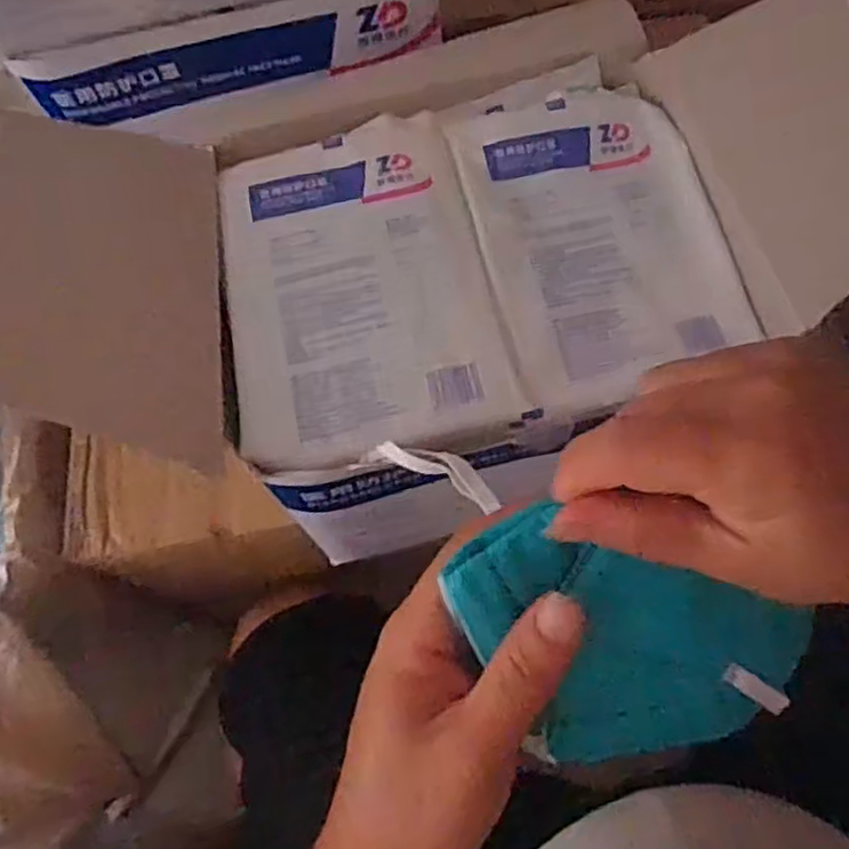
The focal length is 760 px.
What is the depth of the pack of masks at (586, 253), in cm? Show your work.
Edge pixels: (507, 112), (621, 403)
Actual size ≈ 16.6 cm
Size in the image = √((621 − 507)² + (403 − 112)²) = 313 px
Depth = focal length × actual size ÷ size in the image = 760 × 16.6 ÷ 313 = 40.3 cm
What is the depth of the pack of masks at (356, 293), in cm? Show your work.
Edge pixels: (354, 128), (429, 444)
Actual size ≈ 16.1 cm
Size in the image = √((429 − 354)² + (444 − 128)²) = 325 px
Depth = focal length × actual size ÷ size in the image = 760 × 16.1 ÷ 325 = 37.6 cm
